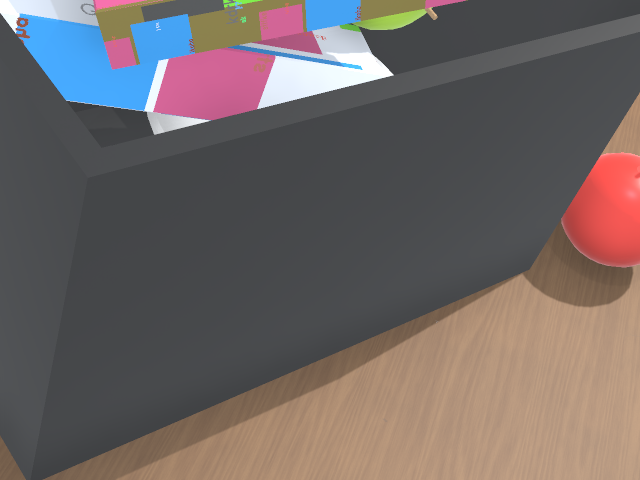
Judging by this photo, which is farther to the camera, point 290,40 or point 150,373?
point 290,40

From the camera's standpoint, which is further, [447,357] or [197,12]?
[447,357]

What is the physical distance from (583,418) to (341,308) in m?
0.143

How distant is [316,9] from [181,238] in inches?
5.04

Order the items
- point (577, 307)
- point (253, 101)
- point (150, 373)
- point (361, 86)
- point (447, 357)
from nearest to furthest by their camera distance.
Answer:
point (361, 86) → point (150, 373) → point (253, 101) → point (447, 357) → point (577, 307)

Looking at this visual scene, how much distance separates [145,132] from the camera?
0.592 m

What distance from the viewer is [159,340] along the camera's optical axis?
1.359ft

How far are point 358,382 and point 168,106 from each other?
0.156 metres

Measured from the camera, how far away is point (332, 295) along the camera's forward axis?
1.569ft

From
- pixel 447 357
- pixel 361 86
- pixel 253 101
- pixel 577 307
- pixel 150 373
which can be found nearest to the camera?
pixel 361 86

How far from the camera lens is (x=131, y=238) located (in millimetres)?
355

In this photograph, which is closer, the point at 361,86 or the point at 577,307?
the point at 361,86

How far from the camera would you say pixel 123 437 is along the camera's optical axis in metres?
0.455

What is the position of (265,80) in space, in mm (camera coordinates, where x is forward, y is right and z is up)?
(487, -24, 71)

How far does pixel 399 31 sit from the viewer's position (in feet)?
2.046

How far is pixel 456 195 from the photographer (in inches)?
18.94

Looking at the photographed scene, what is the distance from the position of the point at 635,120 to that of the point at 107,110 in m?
0.361

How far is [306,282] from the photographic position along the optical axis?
0.454 metres

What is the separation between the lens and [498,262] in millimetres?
572

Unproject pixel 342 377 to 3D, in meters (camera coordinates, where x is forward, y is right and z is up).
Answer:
(0.518, 0.011, -0.065)

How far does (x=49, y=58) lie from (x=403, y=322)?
0.708ft

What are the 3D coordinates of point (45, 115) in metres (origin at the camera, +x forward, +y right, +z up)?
(0.332, -0.083, 0.038)

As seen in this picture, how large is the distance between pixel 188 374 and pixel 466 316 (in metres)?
0.177
